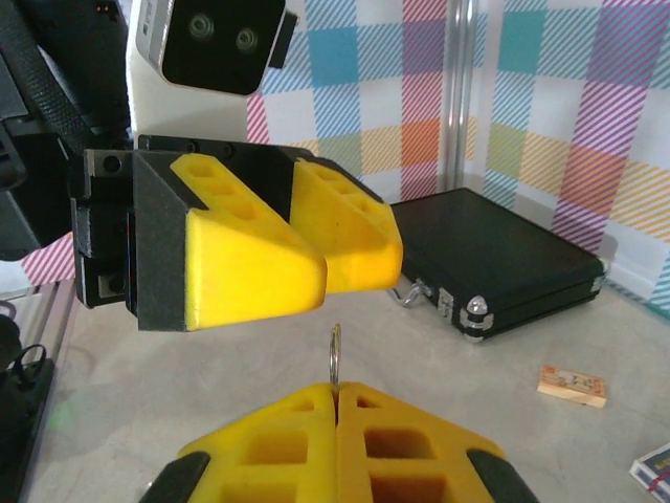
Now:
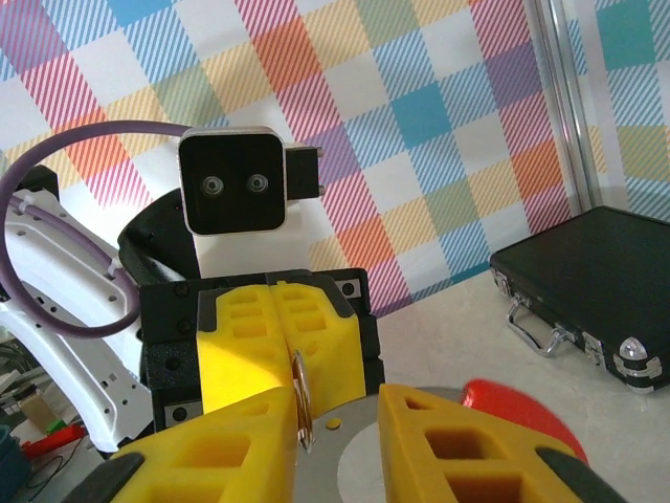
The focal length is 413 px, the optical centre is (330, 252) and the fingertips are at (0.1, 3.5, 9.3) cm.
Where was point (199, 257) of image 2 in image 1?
[132, 98]
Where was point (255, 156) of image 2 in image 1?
[257, 6]
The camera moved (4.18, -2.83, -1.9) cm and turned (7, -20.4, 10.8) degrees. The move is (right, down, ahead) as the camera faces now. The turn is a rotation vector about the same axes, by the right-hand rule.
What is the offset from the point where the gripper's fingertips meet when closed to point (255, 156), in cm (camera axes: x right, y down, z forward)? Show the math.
Same point in image 1: (257, 6)
Lens distortion: small
Corrected for the turn = (257, 6) rotated by (-7, 20.4, -10.8) degrees = (368, 76)
Shift in x = 368 − 255 = 113 px
Pixels from centre = 368 − 330 = 38 px
Depth = (focal length × move right − pixels from centre × move ahead) / shift = (413 × 4.18 − 38 × (-1.9)) / 113 = (1726.34 − (-72.2)) / 113 = 1798.54 / 113 = 15.9 cm
Right of the camera = (x − centre x) × depth / focal length = (255 − 330) × 15.9 / 413 = -2.9 cm
Down from the camera = (y − centre y) × depth / focal length = (156 − 252) × 15.9 / 413 = -3.7 cm
Offset = (right, down, depth) − fingertips = (-2.9, -3.7, 15.9) − (0.1, 3.5, 9.3) = (-3.0, -7.2, 6.6) cm
If I closed now, would that point be between the fingertips? no
